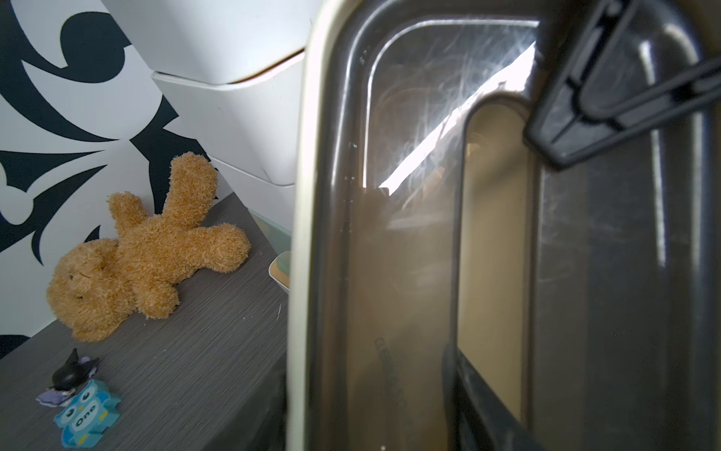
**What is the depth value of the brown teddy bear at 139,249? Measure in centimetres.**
40.5 centimeters

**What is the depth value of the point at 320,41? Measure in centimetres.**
6.8 centimeters

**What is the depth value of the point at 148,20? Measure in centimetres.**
12.2 centimeters

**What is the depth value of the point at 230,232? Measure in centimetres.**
39.4 centimeters

